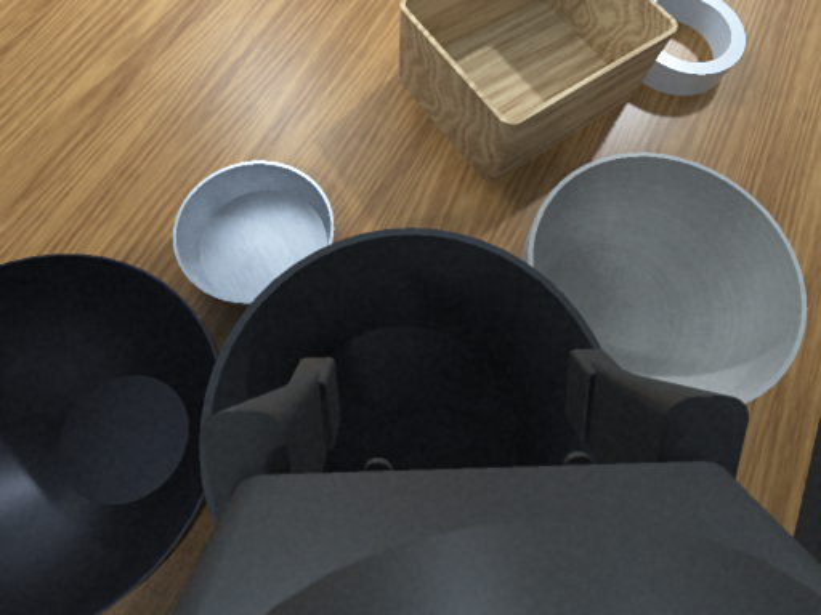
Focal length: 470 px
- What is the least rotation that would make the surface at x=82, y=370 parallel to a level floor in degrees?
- 45°
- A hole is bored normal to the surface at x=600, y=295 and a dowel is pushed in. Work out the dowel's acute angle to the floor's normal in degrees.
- 0°
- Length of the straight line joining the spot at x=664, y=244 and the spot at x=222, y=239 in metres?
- 0.322 m
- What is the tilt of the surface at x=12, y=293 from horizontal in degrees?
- 73°
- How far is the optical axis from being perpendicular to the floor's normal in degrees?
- 72°
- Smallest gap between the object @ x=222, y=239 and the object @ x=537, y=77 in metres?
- 0.118 m
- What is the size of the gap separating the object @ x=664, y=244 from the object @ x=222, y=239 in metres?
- 0.126 m
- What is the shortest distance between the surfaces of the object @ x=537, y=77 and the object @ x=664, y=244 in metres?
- 0.053 m
